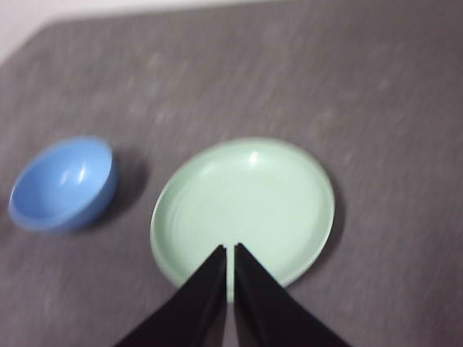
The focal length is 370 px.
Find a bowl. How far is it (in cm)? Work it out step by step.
Location: (64, 183)
Opposite edges: (14, 184), (116, 184)
Size in pixels = 116 - 14 = 102 px
True size ≈ 13.0 cm
Depth = focal length · true size / size in pixels = 370 · 13.0 / 102 = 47.2 cm
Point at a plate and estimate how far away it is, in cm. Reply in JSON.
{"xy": [243, 210], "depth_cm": 42.4}
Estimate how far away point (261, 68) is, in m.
0.591
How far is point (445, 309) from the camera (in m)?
0.312
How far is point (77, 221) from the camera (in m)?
0.433
